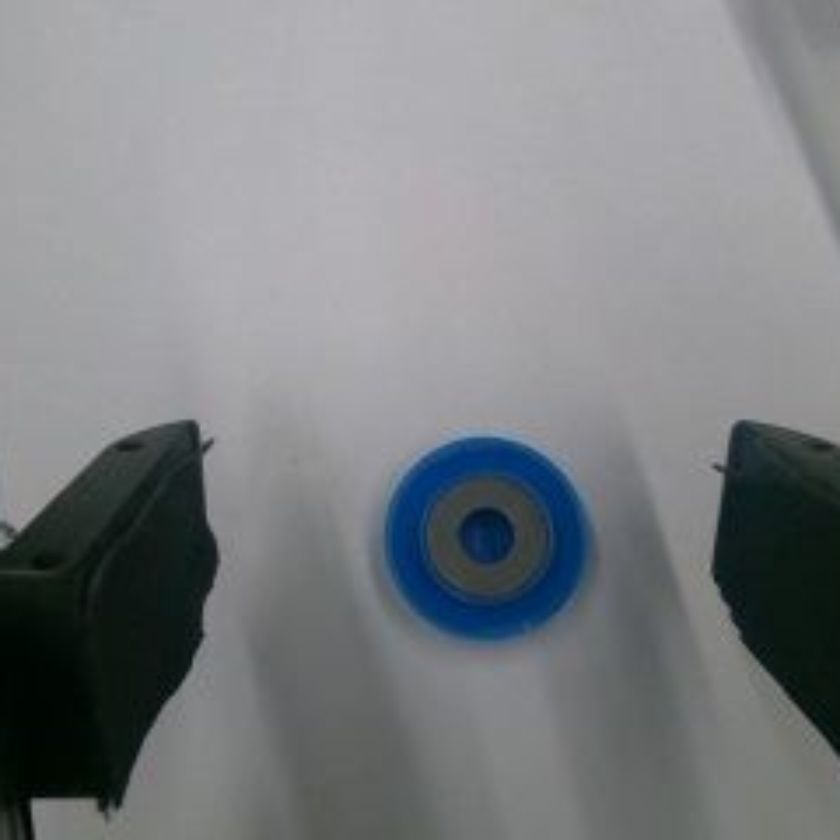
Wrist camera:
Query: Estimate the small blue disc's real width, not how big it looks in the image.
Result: 0.029 metres
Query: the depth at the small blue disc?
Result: 0.113 metres
